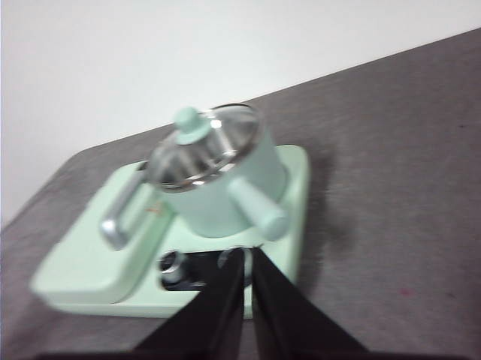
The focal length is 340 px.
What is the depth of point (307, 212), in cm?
45.4
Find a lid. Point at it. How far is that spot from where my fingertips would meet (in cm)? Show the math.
Where the fingertips would meet: at (249, 260), depth: about 12.3 cm
Lid: at (211, 139), depth: about 41.3 cm
Forward = object depth - fingertip depth = 41.3 - 12.3 = 29.0 cm
Right of the fingertips: about -4.4 cm
Down from the fingertips: about -7.8 cm
Straight-line distance = sqrt(forward^2 + right^2 + down^2) = sqrt(29.0^2 + (-4.4)^2 + (-7.8)^2) = 30.4 cm
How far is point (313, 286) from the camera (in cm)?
36.6
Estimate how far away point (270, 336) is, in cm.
8.5
